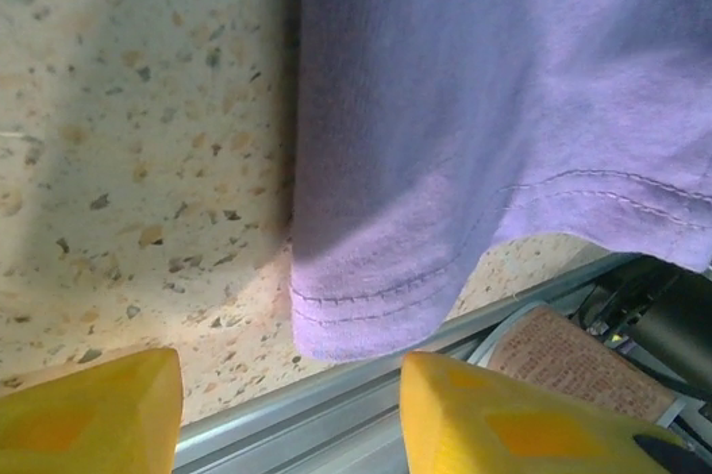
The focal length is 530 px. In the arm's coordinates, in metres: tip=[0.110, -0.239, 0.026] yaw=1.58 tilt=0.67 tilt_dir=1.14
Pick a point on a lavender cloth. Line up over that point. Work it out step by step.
Lavender cloth: at (508, 31)
Where the gripper would land: (241, 314)
Error right in the image ≈ 0.050 m
Error up in the image ≈ 0.048 m
Image right, in the arm's axes = (cos(yaw), sin(yaw)) = (cos(1.58), sin(1.58)) = (-0.009, 1.000)
Image up, in the arm's axes = (-sin(yaw), cos(yaw)) = (-1.000, -0.009)
Move = error right × image right + error up × image up = 0.050 × (-0.009, 1.000) + 0.048 × (-1.000, -0.009) = (-0.048, 0.050) m
Goal = tip + move = (0.110, -0.239) + (-0.048, 0.050) = (0.062, -0.189) m
Distance to move = √((-0.048)² + 0.050²) = 0.069 m
Lined up to begin with (within 0.02 m)? 0.069 ≥ 0.02, so no
